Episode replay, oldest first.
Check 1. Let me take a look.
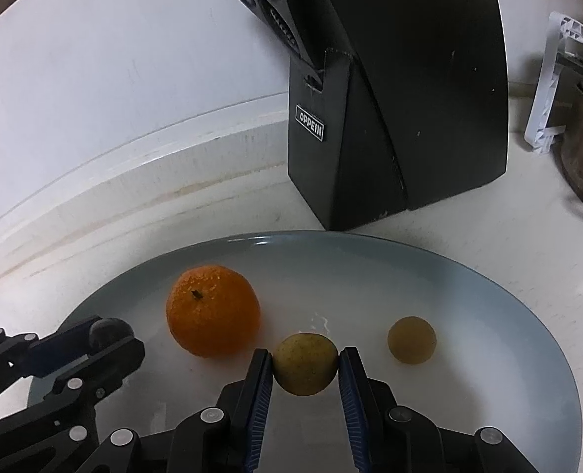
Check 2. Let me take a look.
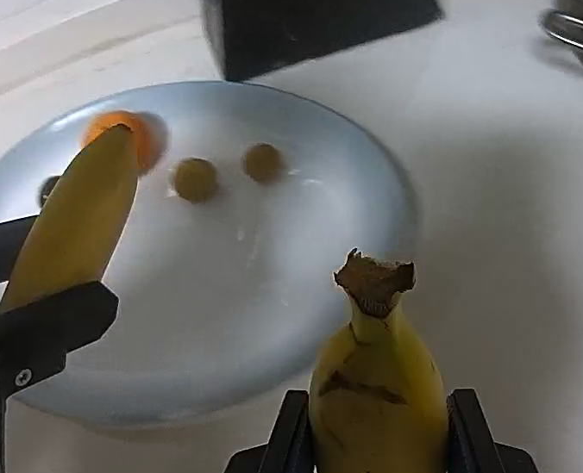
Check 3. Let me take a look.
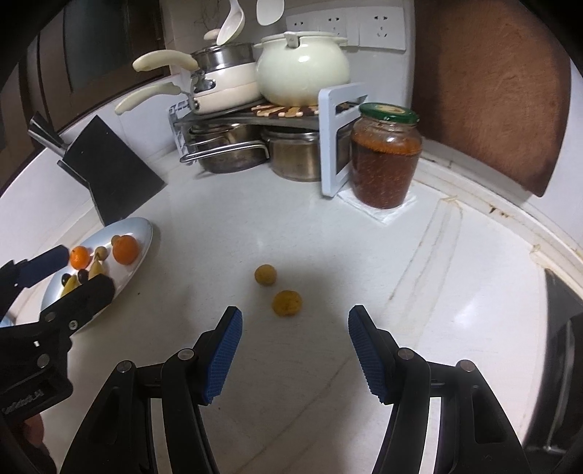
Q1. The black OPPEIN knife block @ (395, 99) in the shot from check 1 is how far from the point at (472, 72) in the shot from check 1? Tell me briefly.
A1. Estimated: 0.058 m.

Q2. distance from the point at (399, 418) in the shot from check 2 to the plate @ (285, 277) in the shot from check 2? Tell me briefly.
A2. About 0.199 m.

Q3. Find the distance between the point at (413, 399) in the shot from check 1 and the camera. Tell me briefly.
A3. 0.120 m.

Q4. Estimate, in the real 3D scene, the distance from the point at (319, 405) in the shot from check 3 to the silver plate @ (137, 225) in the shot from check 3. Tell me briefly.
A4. Roughly 0.379 m in a straight line.

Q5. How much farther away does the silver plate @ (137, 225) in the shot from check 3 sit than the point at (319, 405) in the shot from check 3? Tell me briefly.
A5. 0.163 m behind.

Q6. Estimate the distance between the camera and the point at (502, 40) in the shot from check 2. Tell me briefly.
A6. It's 0.367 m away.

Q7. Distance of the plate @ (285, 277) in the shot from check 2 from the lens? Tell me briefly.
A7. Maybe 0.288 m.

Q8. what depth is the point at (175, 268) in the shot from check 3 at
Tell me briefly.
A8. Approximately 0.273 m.

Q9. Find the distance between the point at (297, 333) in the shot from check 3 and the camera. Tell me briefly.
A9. I'd estimate 0.206 m.

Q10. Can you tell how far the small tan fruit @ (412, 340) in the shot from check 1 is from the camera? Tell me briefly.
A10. Maybe 0.126 m.

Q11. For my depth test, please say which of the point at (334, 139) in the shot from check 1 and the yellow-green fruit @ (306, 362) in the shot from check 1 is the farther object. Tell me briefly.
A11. It's the point at (334, 139) in the shot from check 1.

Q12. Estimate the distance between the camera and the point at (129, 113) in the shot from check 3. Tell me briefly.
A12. It's roughly 0.346 m from the lens.

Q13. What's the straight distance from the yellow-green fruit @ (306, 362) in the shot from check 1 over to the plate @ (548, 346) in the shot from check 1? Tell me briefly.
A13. Approximately 0.120 m.

